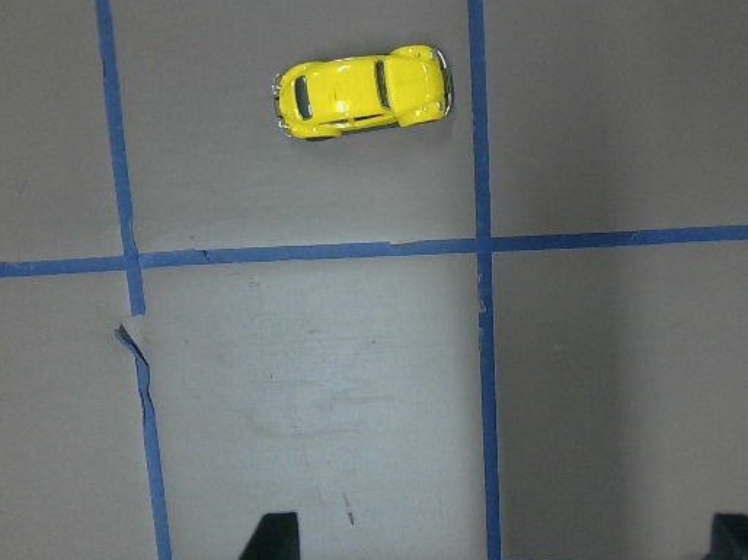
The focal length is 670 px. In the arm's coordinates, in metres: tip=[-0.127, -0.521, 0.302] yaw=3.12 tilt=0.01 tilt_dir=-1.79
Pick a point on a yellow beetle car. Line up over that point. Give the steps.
Yellow beetle car: pixel (403, 88)
Spot straight below the gripper: (468, 324)
Error right in the picture ≈ -0.038 m
Error up in the picture ≈ 0.155 m
Picture right, in the arm's axes = (cos(yaw), sin(yaw)) = (cos(3.12), sin(3.12)) = (-1.000, 0.022)
Picture up, in the arm's axes = (-sin(yaw), cos(yaw)) = (-0.022, -1.000)
Move = error right × picture right + error up × picture up = -0.038 × (-1.000, 0.022) + 0.155 × (-0.022, -1.000) = (0.035, -0.156) m
New position = tip + move = (-0.127, -0.521) + (0.035, -0.156) = (-0.092, -0.677) m
Distance to move = √(0.035² + (-0.156)²) = 0.160 m
Lined up to begin with (within 0.02 m)? 0.160 ≥ 0.02, so no
